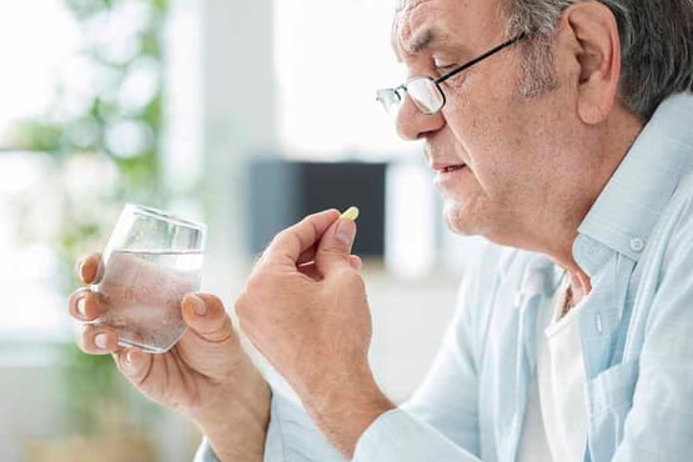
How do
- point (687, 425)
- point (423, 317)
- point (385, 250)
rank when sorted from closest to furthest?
point (687, 425) → point (385, 250) → point (423, 317)

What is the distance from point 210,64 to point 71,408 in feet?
5.54

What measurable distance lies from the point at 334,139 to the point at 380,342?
45.9 inches

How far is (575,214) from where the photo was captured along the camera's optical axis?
157 cm

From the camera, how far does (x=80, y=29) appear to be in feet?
16.4

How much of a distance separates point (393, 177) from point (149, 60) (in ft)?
5.56

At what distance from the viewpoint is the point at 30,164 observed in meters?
5.33

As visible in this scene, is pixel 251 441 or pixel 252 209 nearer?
pixel 251 441

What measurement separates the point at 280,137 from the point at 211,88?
21.6 inches

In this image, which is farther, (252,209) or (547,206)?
(252,209)

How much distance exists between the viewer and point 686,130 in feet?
4.94

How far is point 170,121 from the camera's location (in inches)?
207

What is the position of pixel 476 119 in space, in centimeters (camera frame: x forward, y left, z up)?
(156, -18, 16)

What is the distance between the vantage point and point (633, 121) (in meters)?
1.56

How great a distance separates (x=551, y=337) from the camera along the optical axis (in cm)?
171

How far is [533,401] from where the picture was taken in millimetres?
1740

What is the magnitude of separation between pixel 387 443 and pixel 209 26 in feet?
13.3

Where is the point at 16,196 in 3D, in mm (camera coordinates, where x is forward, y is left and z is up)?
(5101, 1524, 159)

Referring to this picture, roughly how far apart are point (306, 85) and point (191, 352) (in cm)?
430

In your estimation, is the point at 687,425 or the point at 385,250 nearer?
the point at 687,425

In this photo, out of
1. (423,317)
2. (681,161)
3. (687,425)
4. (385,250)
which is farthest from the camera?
(423,317)

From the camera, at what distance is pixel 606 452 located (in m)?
1.42

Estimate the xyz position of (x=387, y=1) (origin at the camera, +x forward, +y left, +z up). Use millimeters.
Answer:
(6143, -229, 1276)
